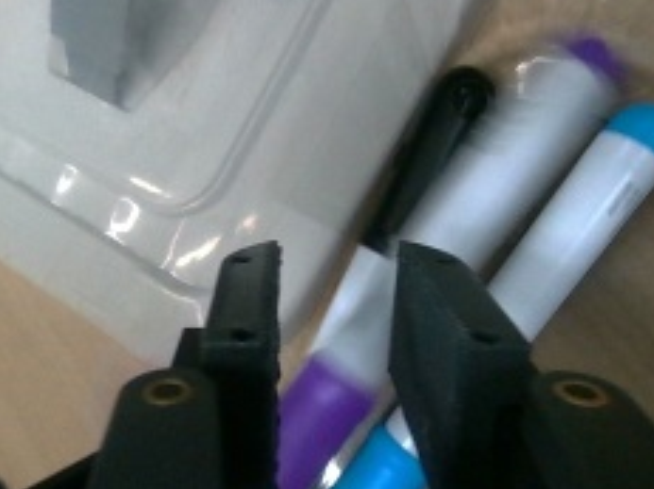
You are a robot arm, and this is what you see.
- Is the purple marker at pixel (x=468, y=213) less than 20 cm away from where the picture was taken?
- Yes.
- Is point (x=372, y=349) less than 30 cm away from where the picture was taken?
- Yes.
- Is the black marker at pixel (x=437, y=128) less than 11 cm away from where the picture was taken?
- No.
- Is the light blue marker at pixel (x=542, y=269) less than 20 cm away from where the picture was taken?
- Yes.
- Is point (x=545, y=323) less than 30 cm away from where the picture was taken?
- Yes.
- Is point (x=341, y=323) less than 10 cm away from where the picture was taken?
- No.
